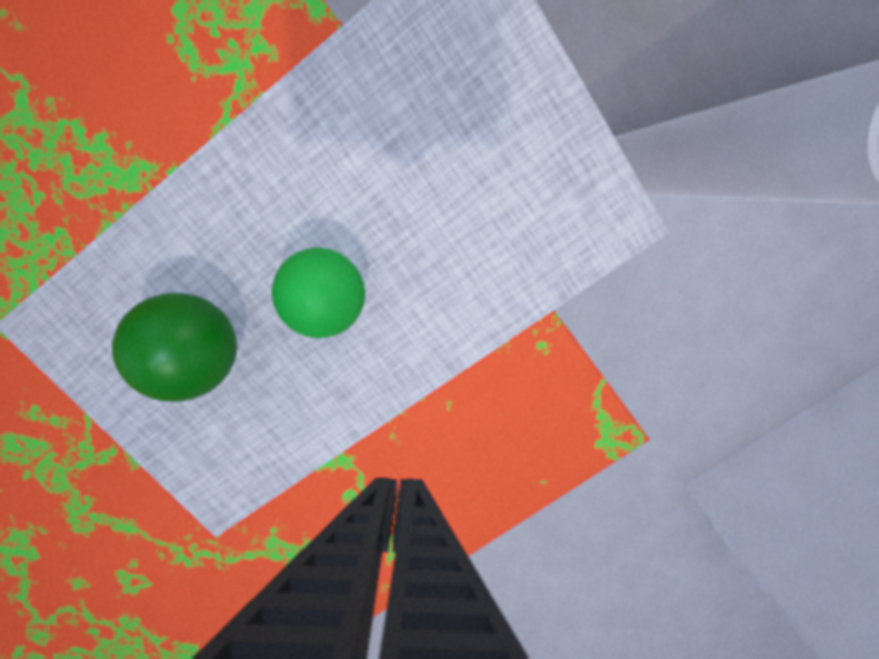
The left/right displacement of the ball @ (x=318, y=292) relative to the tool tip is 6 cm to the left.
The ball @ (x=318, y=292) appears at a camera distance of 26 cm.
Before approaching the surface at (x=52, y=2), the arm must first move 21 cm to the left and 17 cm up.
